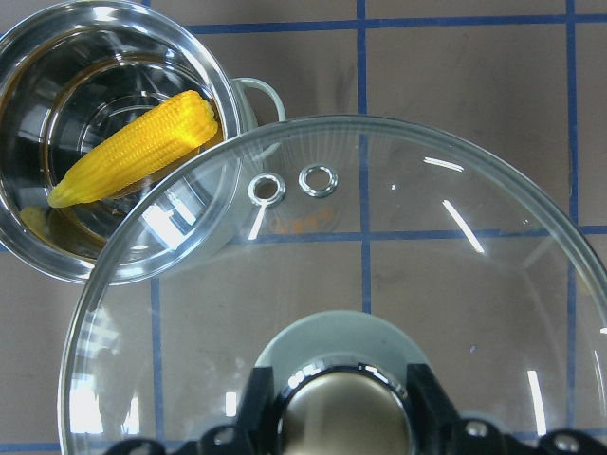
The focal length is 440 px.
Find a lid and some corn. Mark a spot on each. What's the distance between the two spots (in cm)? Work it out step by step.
Lid: pixel (510, 288), depth ≈ 46.1 cm
Corn: pixel (177, 125), depth ≈ 39.7 cm
Gap across the image ≈ 36.7 cm
Depth gap = 46.1 − 39.7 = 6.4 cm
Straight-line distance = √(gap across the image² + depth gap²) = √(36.7² + 6.4²) = 37.3 cm
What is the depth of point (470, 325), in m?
0.485
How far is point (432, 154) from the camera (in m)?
0.215
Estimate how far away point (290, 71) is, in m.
0.487
